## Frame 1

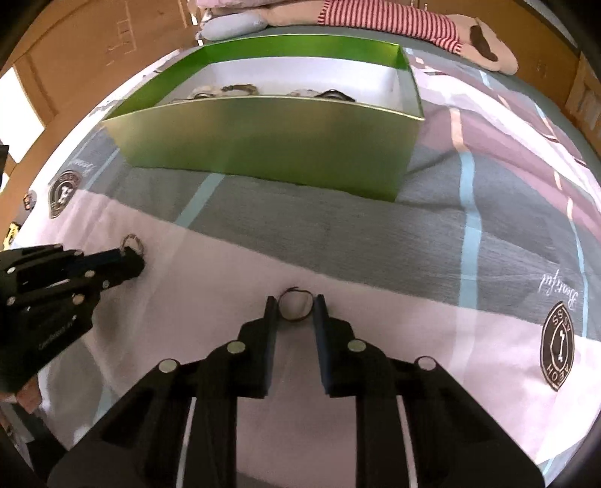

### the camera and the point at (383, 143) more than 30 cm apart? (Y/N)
N

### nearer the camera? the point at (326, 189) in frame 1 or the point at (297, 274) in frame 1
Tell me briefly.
The point at (297, 274) in frame 1, I think.

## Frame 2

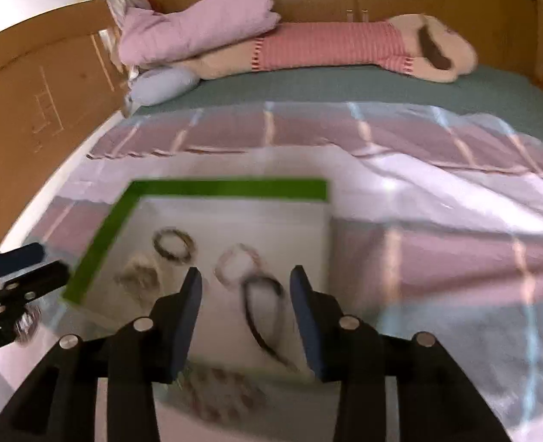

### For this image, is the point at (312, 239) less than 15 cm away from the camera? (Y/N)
N

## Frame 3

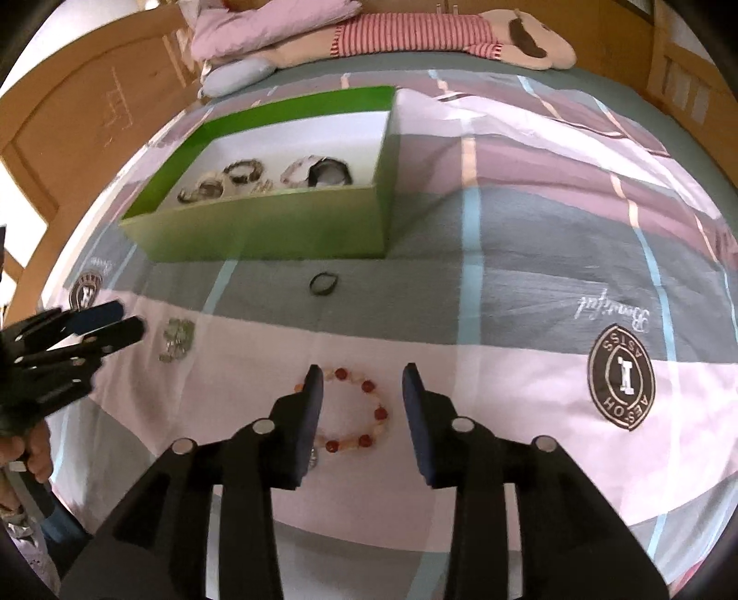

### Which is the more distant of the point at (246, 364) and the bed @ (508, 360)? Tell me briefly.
The point at (246, 364) is the farther one.

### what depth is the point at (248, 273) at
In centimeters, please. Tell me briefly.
Somewhere near 23.3 cm.

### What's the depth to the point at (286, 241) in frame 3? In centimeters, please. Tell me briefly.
Somewhere near 21.0 cm.

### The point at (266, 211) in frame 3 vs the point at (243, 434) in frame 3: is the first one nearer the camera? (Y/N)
N

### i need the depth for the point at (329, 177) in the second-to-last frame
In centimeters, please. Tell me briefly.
39.5 cm.

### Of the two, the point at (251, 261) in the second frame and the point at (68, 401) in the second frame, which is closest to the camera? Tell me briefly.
The point at (68, 401) in the second frame, it seems.

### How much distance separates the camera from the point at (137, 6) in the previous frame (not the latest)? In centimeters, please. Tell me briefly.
66.5 cm or so.

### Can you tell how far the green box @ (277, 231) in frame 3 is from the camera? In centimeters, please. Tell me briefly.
20.1 cm or so.

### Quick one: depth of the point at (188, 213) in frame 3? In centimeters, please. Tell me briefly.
18.9 cm or so.

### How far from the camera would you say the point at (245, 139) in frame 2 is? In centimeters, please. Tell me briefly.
Maybe 50.6 cm.

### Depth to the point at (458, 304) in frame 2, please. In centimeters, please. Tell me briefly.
The point at (458, 304) in frame 2 sits about 22.9 cm away.

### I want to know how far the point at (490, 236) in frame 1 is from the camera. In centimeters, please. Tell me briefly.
13.2 cm.

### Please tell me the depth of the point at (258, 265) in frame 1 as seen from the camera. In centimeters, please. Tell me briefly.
14.0 cm or so.

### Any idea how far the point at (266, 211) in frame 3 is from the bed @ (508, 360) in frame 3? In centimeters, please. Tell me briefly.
roughly 19.0 cm

